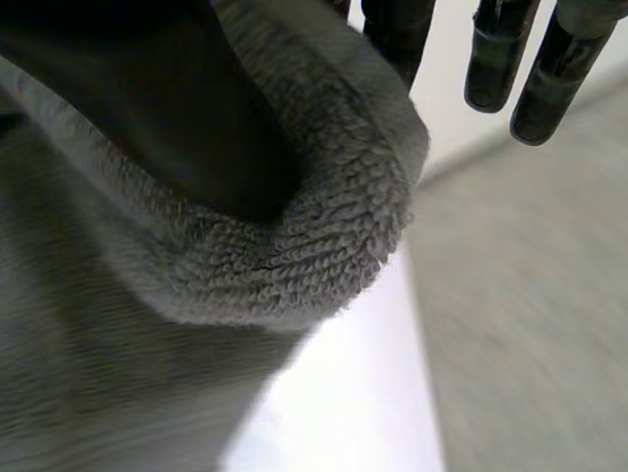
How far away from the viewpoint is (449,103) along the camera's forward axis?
0.814 meters

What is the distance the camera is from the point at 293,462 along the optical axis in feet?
1.162

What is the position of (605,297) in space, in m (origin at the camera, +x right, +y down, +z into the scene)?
(0.348, 0.074, 0.604)

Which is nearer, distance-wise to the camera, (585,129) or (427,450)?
(427,450)

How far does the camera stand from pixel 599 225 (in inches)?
26.23

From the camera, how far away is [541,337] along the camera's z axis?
0.621 metres

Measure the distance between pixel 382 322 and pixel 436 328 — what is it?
0.138 meters

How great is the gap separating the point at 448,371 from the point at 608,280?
0.227 metres

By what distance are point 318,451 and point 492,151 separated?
644 mm

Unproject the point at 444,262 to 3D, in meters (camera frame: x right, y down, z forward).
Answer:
(0.200, 0.041, 0.786)

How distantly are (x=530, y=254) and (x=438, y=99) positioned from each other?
0.918 ft

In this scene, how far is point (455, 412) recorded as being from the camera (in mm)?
630

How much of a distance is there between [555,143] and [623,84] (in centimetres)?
13.7

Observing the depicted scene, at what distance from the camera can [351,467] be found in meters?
0.416

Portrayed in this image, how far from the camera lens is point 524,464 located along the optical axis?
54.5 cm

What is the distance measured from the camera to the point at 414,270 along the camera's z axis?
81.4 centimetres

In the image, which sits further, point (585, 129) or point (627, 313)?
point (585, 129)

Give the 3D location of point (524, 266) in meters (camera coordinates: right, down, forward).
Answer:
(0.289, 0.042, 0.699)

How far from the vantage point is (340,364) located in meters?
0.477

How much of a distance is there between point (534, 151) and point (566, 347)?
1.143ft

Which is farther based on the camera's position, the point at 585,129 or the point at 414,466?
the point at 585,129
